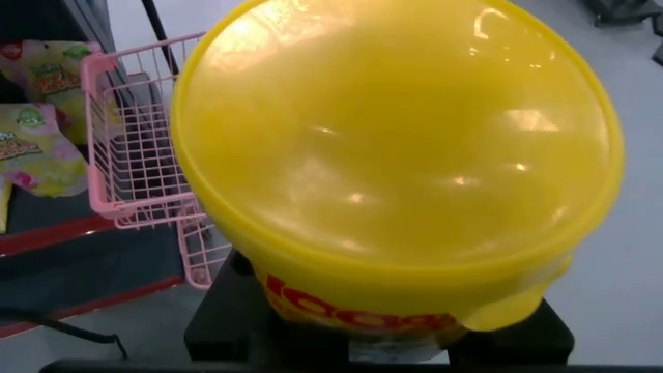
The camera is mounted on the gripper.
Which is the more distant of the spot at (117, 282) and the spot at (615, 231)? The spot at (615, 231).
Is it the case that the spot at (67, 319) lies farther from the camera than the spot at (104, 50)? Yep.
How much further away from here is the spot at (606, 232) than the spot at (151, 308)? Approximately 0.429 meters.
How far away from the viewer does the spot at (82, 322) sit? Approximately 1.025 meters.
